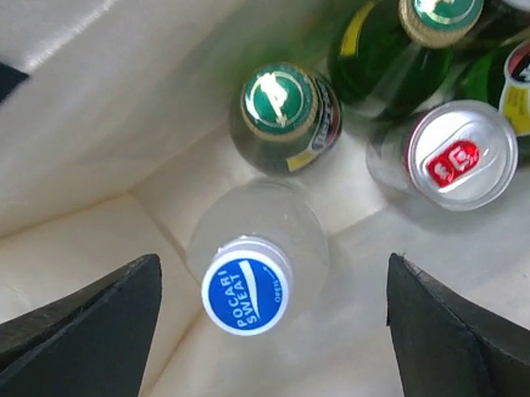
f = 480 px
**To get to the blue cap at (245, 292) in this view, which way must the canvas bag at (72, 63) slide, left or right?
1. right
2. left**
1

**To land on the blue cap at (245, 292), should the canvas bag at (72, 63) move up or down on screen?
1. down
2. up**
1

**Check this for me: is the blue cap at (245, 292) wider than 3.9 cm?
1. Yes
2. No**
2

